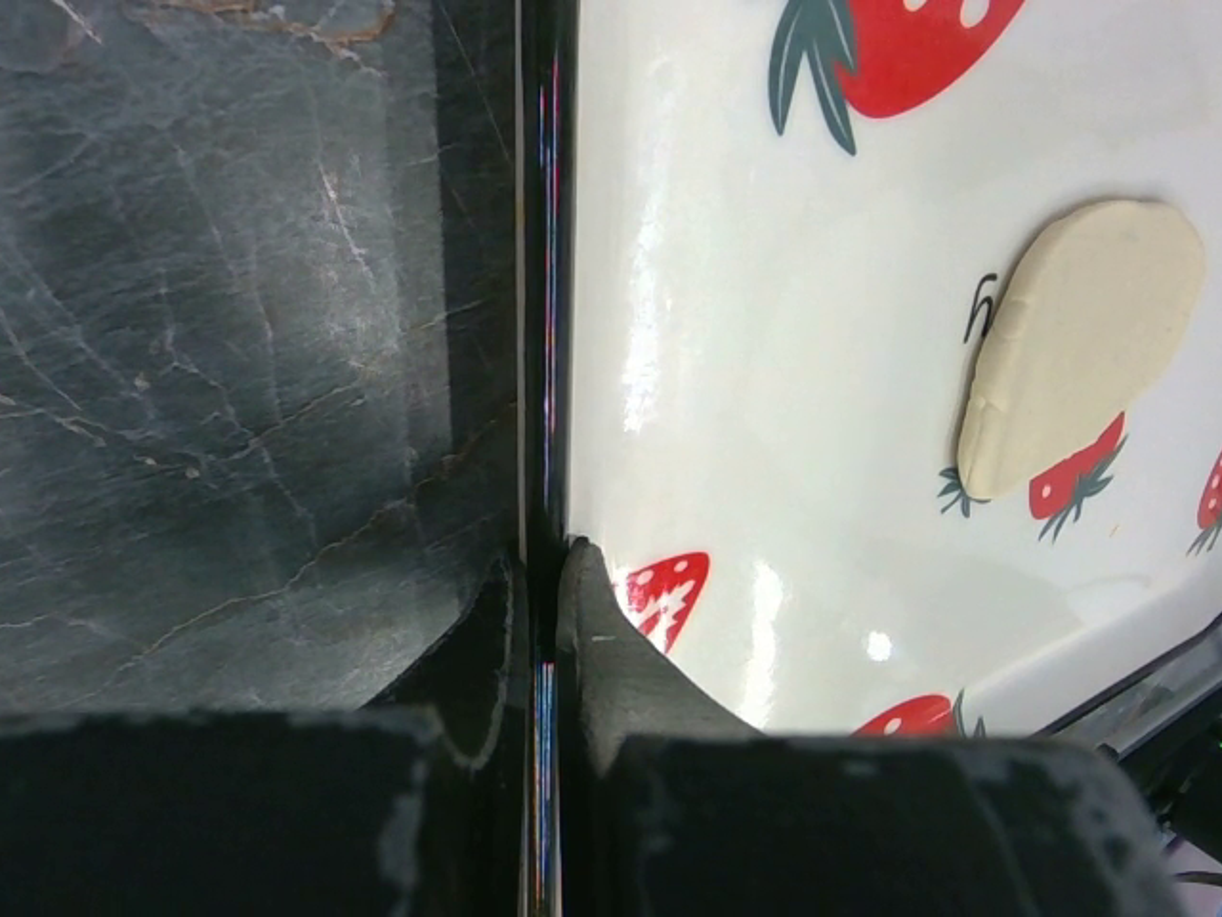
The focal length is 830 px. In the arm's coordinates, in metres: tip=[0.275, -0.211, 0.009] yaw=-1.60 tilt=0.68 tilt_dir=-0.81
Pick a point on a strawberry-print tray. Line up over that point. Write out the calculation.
Strawberry-print tray: at (839, 148)
Going straight down, the gripper lands at: (532, 551)
Error right in the picture ≈ 0.063 m
Error up in the picture ≈ 0.069 m
Picture right, in the arm's axes = (cos(yaw), sin(yaw)) = (cos(-1.60), sin(-1.60)) = (-0.029, -1.000)
Picture up, in the arm's axes = (-sin(yaw), cos(yaw)) = (1.000, -0.029)
Move = error right × picture right + error up × picture up = 0.063 × (-0.029, -1.000) + 0.069 × (1.000, -0.029) = (0.067, -0.065) m
Goal = tip + move = (0.275, -0.211) + (0.067, -0.065) = (0.342, -0.276) m
Distance to move = √(0.067² + (-0.065)²) = 0.093 m
Already lined up (within 0.02 m)? 0.093 ≥ 0.02, so no
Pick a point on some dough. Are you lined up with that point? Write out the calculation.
Dough: at (1102, 287)
Going straight down, the gripper lands at: (532, 551)
Error right in the picture ≈ 0.163 m
Error up in the picture ≈ 0.033 m
Picture right, in the arm's axes = (cos(yaw), sin(yaw)) = (cos(-1.60), sin(-1.60)) = (-0.029, -1.000)
Picture up, in the arm's axes = (-sin(yaw), cos(yaw)) = (1.000, -0.029)
Move = error right × picture right + error up × picture up = 0.163 × (-0.029, -1.000) + 0.033 × (1.000, -0.029) = (0.028, -0.164) m
Goal = tip + move = (0.275, -0.211) + (0.028, -0.164) = (0.303, -0.375) m
Distance to move = √(0.028² + (-0.164)²) = 0.166 m
Lined up (within 0.02 m)? 0.166 ≥ 0.02, so no
